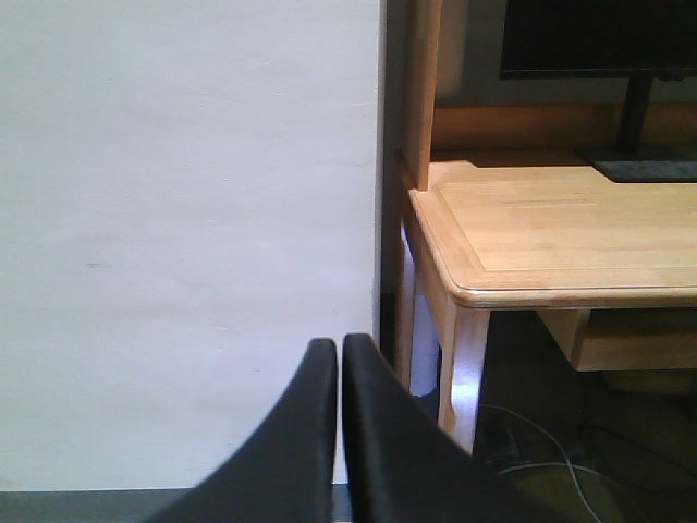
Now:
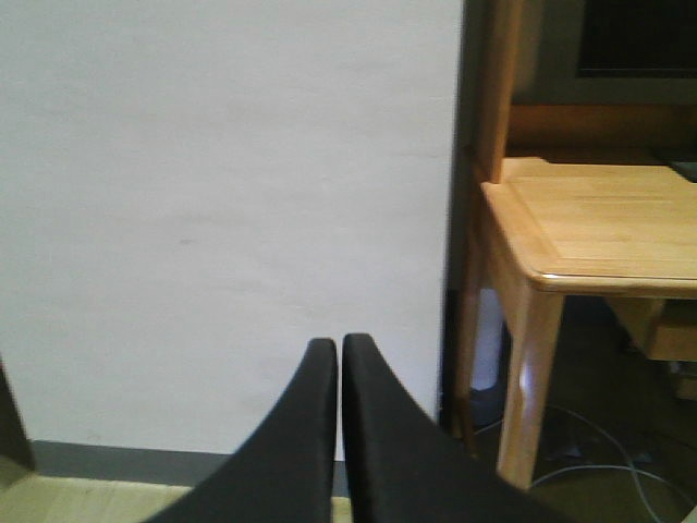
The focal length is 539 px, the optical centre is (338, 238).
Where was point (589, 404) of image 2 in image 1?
[527, 402]
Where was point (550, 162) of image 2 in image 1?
[477, 166]
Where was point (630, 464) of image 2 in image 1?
[566, 460]
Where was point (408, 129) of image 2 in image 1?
[331, 135]
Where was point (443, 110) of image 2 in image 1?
[366, 115]
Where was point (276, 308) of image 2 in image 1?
[199, 328]
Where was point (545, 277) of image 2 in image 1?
[469, 293]
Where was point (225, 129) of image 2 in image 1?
[132, 138]
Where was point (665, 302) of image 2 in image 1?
[590, 310]
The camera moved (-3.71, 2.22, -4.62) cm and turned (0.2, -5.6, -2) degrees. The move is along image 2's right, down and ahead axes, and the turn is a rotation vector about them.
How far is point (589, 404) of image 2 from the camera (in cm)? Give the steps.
Same point in image 1: (527, 402)
Lens distortion: small
Without the rotation = (527, 402) rotated by (-0.2, 5.6, 2) degrees = (582, 418)
Parallax in y = 418 - 404 = 14 px
Pixels from centre = 418 - 238 = 180 px
Depth = (focal length * move down - pixels from centre * move ahead) / parallax = (539 * 2.22 - 180 * (-4.62)) / 14 = (1196.58 - (-831.6)) / 14 = 2028.18 / 14 = 144.9 cm
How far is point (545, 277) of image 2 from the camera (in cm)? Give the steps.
Same point in image 1: (469, 293)
Lens distortion: small
Without the rotation = (469, 293) rotated by (-0.2, 5.6, 2) degrees = (524, 302)
Parallax in y = 302 - 277 = 25 px
Pixels from centre = 302 - 238 = 64 px
Depth = (focal length * move down - pixels from centre * move ahead) / parallax = (539 * 2.22 - 64 * (-4.62)) / 25 = (1196.58 - (-295.68)) / 25 = 1492.26 / 25 = 59.7 cm
